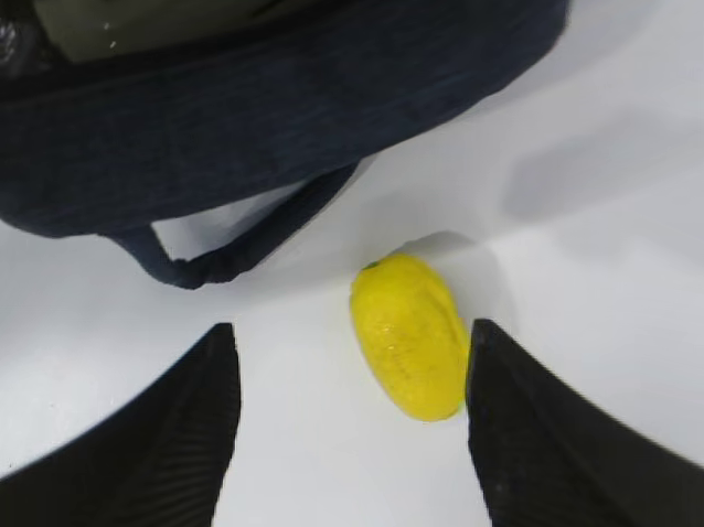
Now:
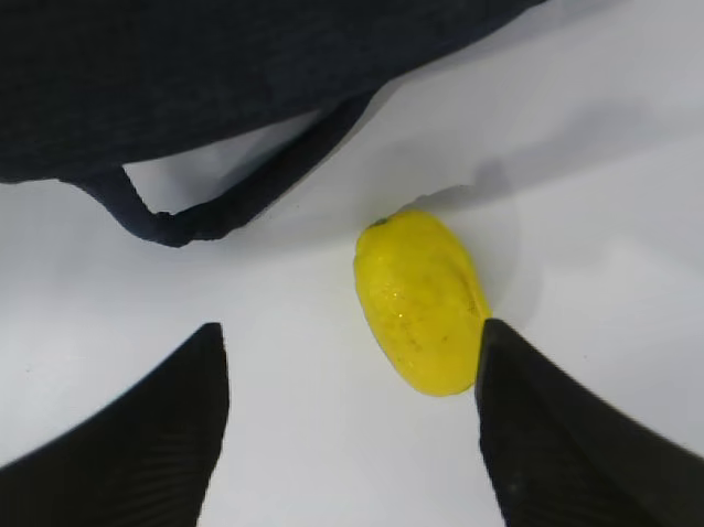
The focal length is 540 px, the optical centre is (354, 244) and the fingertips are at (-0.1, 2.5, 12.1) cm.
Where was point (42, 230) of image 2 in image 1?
[74, 283]
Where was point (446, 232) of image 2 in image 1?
[430, 272]
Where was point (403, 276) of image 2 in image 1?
[393, 312]
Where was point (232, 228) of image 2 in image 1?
[240, 272]
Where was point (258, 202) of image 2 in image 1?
[263, 248]
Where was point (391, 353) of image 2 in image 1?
[383, 382]
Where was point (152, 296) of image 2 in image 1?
[169, 336]
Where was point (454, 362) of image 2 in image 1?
[440, 389]
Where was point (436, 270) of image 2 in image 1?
[422, 306]
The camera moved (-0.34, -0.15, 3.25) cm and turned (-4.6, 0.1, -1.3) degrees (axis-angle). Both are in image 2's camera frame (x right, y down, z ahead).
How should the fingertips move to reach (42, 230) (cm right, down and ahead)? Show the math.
Same point in image 1: (74, 283)
Lens distortion: small
With the camera's turn undone = (74, 283) rotated by (4.6, -0.1, 1.3) degrees = (73, 233)
Parallax in x = 73 − 42 = 31 px
Pixels from centre = 73 − 354 = -281 px
Depth = (focal length × move right − pixels from centre × move ahead) / parallax = (540 × (-0.34) − (-281) × 3.25) / 31 = (-183.6 − (-913.25)) / 31 = 729.65 / 31 = 23.5 cm
Right of the camera ≈ -13.4 cm
Down from the camera ≈ -0.6 cm
From the fingertips = (right, down, depth) − fingertips = (-13.4, -0.6, 23.5) − (-0.1, 2.5, 12.1) = (-13.3, -3.1, 11.4) cm
Would closing now pinch that exact spot? no
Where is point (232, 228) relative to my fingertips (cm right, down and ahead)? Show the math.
Same point in image 1: (240, 272)
Lens distortion: small
With the camera's turn undone = (240, 272) rotated by (4.6, -0.1, 1.3) degrees = (239, 226)
Parallax in x = 239 − 232 = 7 px, too small to triangulate
Estimated depth ≈ 22.6 cm
Right of the camera = (x − centre x) × depth / focal length = (232 − 354) × 22.6 / 540 = -5.1 cm
Down from the camera = (y − centre y) × depth / focal length = (228 − 244) × 22.6 / 540 = -0.7 cm
From the fingertips = (right, down, depth) − fingertips = (-5.1, -0.7, 22.6) − (-0.1, 2.5, 12.1) = (-5.0, -3.2, 10.5) cm
Would closing now pinch that exact spot? no
